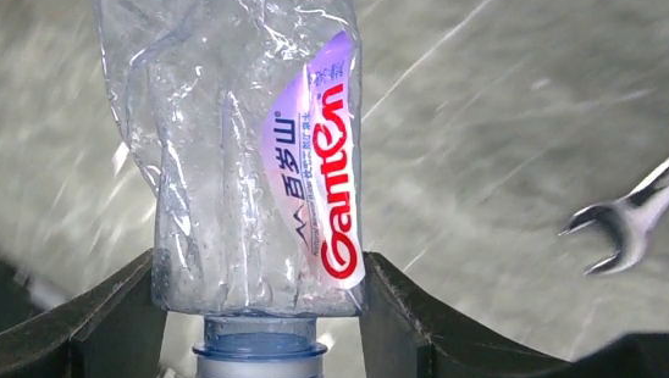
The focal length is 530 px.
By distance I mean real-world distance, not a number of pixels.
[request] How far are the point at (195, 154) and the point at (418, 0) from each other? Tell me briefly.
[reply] I get 197 mm.
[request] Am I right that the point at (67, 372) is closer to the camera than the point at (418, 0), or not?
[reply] yep
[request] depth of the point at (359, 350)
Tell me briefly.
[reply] About 304 mm.
